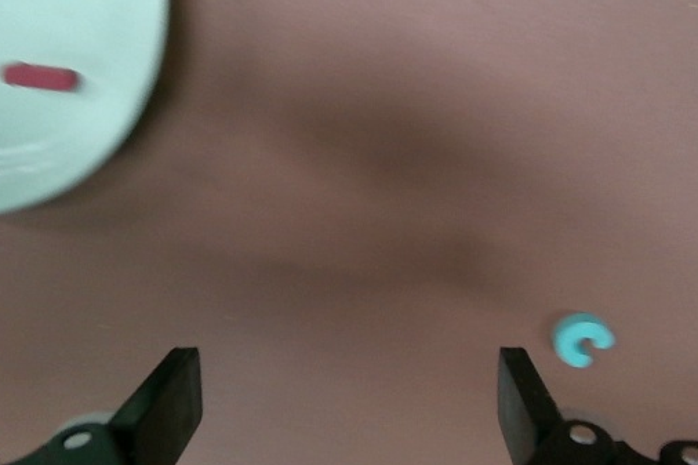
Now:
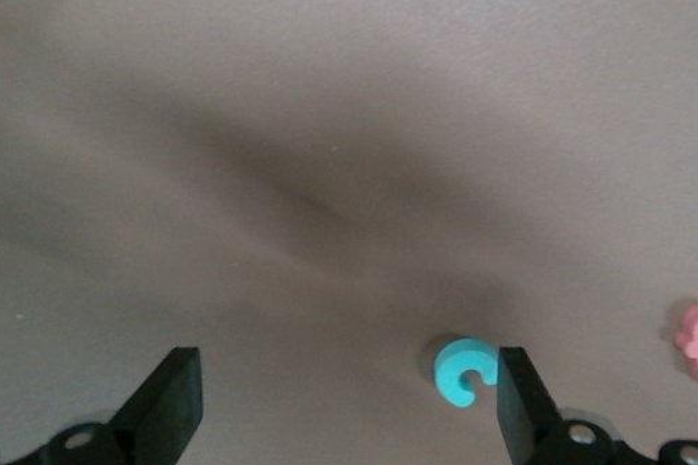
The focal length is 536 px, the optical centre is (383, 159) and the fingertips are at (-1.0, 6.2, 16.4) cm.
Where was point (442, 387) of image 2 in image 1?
[561, 351]
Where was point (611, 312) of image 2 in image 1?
out of view
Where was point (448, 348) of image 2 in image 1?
[565, 320]
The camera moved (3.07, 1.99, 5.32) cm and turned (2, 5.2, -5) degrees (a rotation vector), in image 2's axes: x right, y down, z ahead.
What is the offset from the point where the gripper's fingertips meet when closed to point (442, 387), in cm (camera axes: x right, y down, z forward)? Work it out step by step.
Same point in image 1: (561, 351)
Lens distortion: small
Corrected for the turn = (561, 351) rotated by (-2, -5.2, 5) degrees = (493, 380)
Shift in x = 493 - 442 = 51 px
Pixels from centre = 493 - 383 = 110 px
Depth = (focal length * move right - pixels from centre * move ahead) / shift = (536 * 3.07 - 110 * 5.32) / 51 = (1645.52 - 585.2) / 51 = 1060.32 / 51 = 20.8 cm
Right of the camera = (x - centre x) * depth / focal length = (442 - 383) * 20.8 / 536 = 2.3 cm
Down from the camera = (y - centre y) * depth / focal length = (387 - 159) * 20.8 / 536 = 8.8 cm
From the fingertips = (right, down, depth) - fingertips = (2.3, 8.8, 20.8) - (-1.0, 6.2, 16.4) = (3.3, 2.6, 4.4) cm
Between the fingers? no
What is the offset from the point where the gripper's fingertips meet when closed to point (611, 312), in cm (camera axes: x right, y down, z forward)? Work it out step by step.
Same point in image 1: out of view, so can't triangulate
Depth ≈ 20.1 cm
Right of the camera = (x - centre x) * depth / focal length = (611 - 383) * 20.1 / 536 = 8.6 cm
Down from the camera = (y - centre y) * depth / focal length = (312 - 159) * 20.1 / 536 = 5.7 cm
From the fingertips = (right, down, depth) - fingertips = (8.6, 5.7, 20.1) - (-1.0, 6.2, 16.4) = (9.6, -0.5, 3.7) cm
Between the fingers? no
